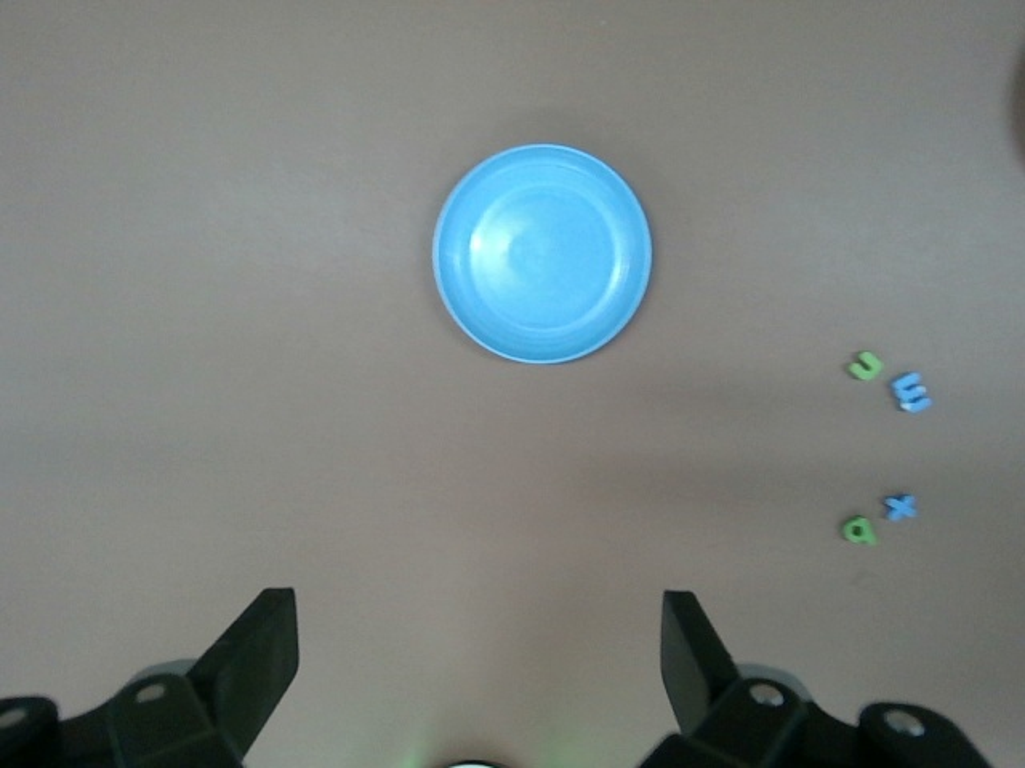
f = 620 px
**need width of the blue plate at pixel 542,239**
~7.9 inches.

